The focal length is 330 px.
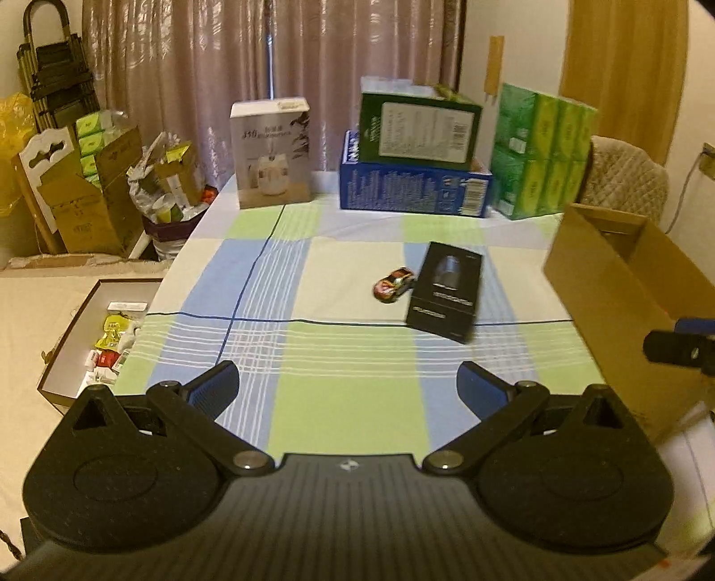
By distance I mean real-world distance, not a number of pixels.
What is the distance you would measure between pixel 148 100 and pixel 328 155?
3.228ft

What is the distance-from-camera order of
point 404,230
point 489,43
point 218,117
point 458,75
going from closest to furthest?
point 404,230, point 489,43, point 458,75, point 218,117

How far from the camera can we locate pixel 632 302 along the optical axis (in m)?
0.275

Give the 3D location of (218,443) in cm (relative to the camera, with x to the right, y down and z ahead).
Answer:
(-2.9, 3.5, 6.4)

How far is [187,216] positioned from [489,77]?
1.126 m

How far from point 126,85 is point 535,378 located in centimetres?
194.7

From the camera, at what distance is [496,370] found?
1.130 ft

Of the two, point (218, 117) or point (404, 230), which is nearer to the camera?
point (404, 230)

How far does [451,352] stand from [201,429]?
0.336 metres

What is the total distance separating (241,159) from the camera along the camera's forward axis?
1.731ft

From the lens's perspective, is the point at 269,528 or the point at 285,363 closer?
the point at 269,528

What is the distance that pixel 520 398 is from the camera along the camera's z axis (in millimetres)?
83

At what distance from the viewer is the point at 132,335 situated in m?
0.651

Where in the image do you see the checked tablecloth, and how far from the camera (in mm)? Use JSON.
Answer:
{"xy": [313, 402], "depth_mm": 312}

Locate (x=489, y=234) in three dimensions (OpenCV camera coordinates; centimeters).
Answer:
(25.2, -8.9, 56.1)

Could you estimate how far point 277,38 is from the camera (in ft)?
3.706

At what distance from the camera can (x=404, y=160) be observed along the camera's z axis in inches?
21.17

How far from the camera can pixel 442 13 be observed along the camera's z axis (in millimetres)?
1033
